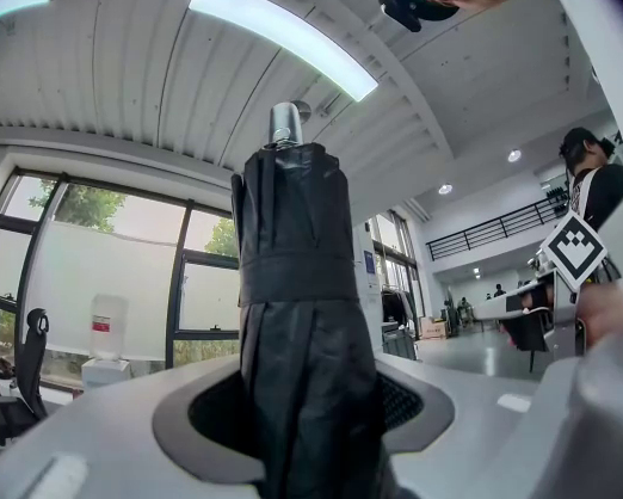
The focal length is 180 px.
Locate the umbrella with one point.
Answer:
(301, 358)

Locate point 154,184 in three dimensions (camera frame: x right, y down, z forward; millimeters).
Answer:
(-1659, -731, 1517)

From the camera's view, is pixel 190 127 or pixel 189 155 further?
pixel 189 155

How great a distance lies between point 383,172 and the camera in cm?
216.0

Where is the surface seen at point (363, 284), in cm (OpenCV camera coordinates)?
(86.2, 57.6, 287.2)

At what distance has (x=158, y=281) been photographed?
56.56 inches

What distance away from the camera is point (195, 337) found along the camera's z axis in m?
1.49

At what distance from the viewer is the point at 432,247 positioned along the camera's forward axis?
22.749 feet

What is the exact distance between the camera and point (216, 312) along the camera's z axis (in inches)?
67.87

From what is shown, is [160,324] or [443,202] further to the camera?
[443,202]

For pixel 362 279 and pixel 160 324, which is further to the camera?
pixel 362 279

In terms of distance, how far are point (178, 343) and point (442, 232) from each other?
8.80 m

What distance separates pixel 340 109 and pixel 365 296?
2.61 metres

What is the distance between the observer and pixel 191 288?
1.63m

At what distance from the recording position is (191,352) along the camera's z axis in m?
1.44

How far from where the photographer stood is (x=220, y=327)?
169.6cm

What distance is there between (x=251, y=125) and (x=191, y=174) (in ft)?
2.68

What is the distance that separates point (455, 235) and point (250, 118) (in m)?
8.07
